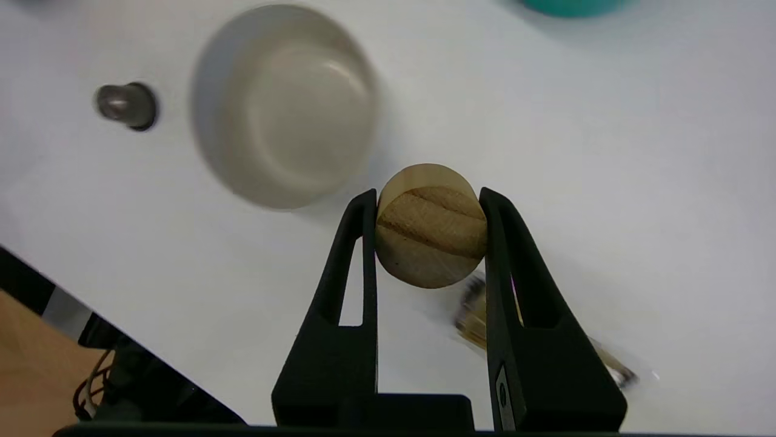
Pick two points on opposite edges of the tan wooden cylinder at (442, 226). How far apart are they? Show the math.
Physical size: about 3.2 cm
Opposite edges: (376, 226), (486, 226)
Apparent size = 486 - 376 = 110 px
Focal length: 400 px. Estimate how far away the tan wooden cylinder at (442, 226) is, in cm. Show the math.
Distance = focal length * physical size / apparent size = 400 * 3.2 / 110 = 11.6 cm
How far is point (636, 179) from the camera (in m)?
0.259
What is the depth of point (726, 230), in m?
0.256
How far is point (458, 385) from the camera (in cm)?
29.4
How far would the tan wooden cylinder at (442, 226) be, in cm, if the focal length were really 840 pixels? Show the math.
Distance = focal length * physical size / apparent size = 840 * 3.2 / 110 = 24.4 cm
